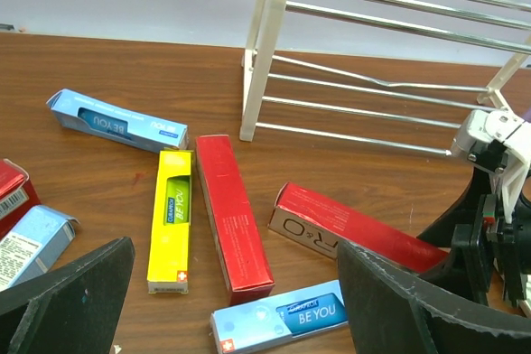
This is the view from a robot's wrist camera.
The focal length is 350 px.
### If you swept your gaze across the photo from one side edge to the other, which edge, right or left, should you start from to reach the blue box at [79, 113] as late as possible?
right

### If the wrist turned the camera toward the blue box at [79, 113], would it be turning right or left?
left

